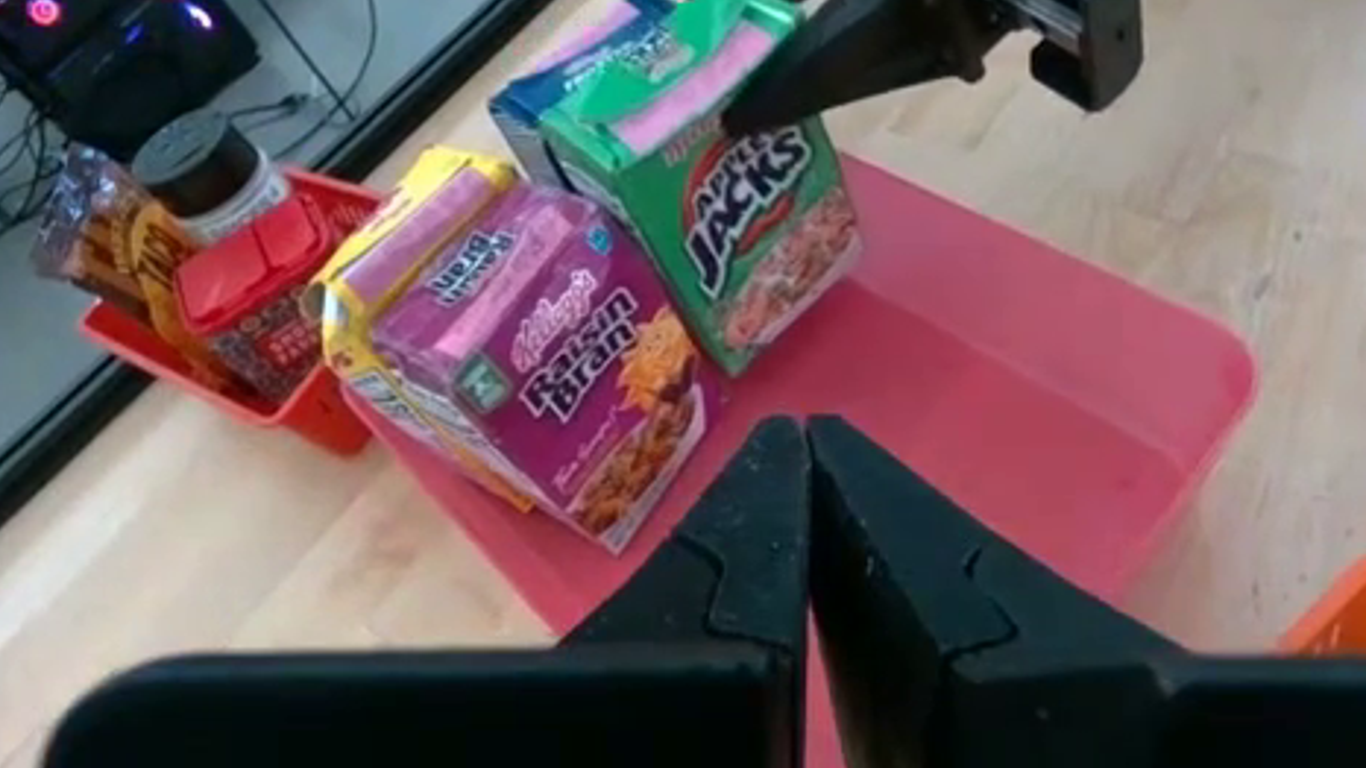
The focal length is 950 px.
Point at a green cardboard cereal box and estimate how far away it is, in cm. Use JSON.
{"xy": [737, 209], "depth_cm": 30.1}
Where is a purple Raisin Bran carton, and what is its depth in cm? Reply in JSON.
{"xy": [534, 341], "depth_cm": 27.4}
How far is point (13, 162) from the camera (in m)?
2.503
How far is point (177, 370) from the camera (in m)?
0.395
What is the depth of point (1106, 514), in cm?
30.6
